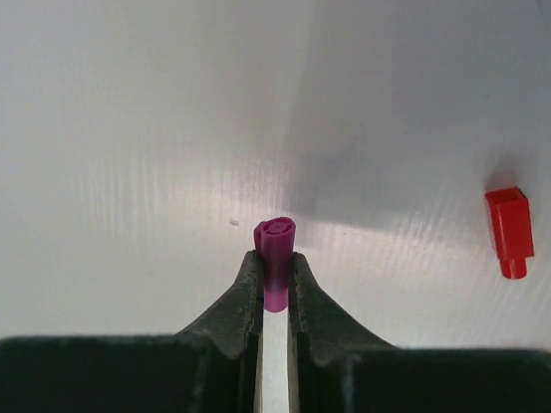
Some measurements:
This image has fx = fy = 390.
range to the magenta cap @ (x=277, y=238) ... 131 mm
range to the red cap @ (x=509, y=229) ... 138 mm
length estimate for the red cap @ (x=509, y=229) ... 35 mm
